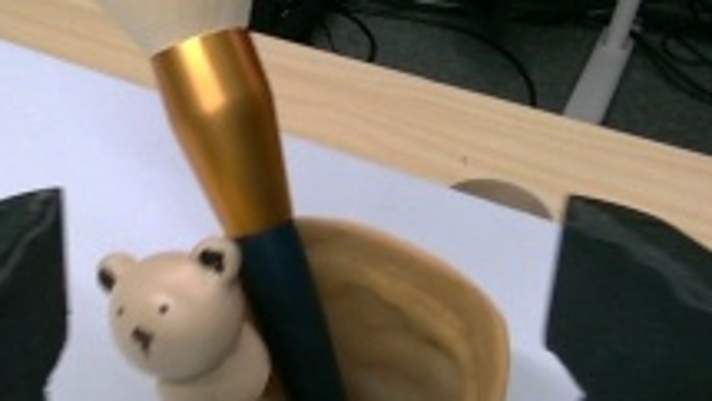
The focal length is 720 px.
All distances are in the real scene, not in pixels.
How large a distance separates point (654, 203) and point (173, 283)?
0.857 feet

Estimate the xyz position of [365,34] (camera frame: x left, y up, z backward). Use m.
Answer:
(-0.019, 0.389, -1.708)

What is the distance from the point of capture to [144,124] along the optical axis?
0.328 m

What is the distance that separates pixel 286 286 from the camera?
16.7cm

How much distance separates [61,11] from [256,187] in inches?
13.22

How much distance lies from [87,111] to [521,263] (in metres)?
0.207

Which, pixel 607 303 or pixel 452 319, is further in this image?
pixel 452 319

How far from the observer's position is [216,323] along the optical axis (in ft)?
0.457

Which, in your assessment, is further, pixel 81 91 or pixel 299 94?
pixel 299 94

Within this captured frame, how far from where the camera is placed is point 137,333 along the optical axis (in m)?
0.135

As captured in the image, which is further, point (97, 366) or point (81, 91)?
point (81, 91)

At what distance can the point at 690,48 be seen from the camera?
67.43 inches

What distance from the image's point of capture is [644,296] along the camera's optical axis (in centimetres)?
8.6

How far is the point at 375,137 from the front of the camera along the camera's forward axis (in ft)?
1.176

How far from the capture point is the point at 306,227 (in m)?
0.186

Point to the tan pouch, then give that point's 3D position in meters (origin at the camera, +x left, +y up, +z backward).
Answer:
[399,396], at (-0.011, -0.055, -0.209)

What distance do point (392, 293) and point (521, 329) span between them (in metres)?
0.086

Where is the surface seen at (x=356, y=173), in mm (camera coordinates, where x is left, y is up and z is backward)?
(1, 11, -312)
